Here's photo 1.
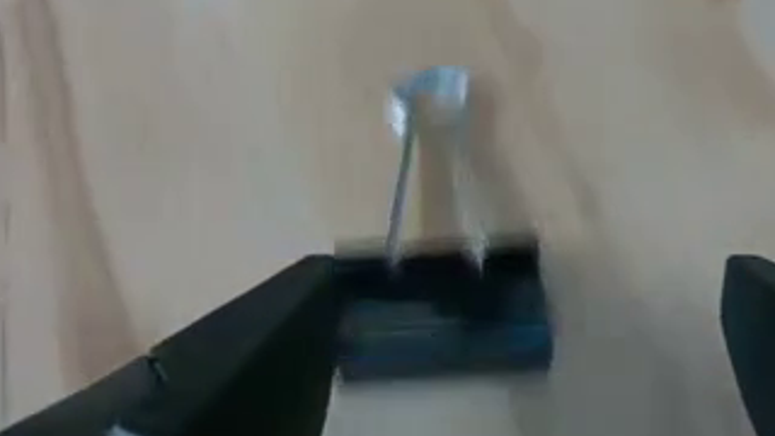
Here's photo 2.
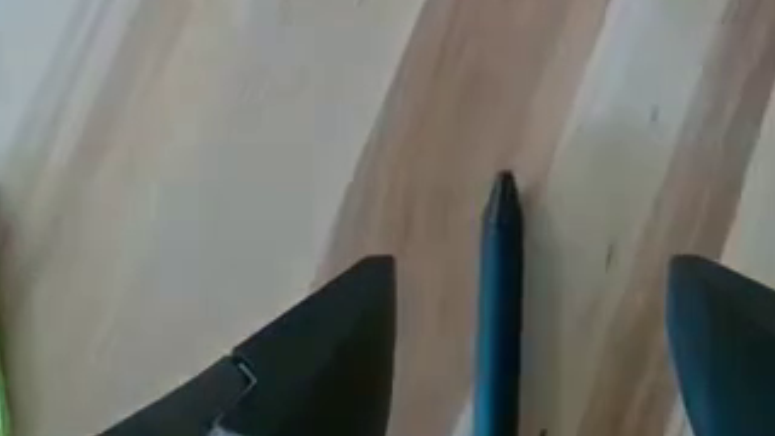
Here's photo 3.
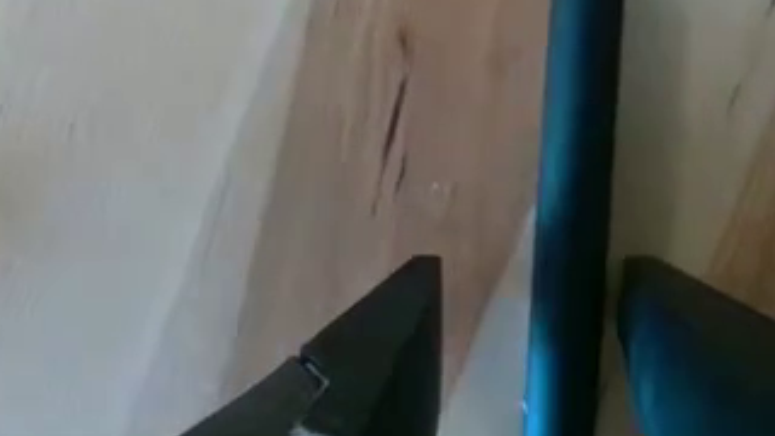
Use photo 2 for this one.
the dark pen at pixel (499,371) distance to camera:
18cm
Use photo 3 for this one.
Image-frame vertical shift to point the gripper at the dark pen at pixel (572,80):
Up
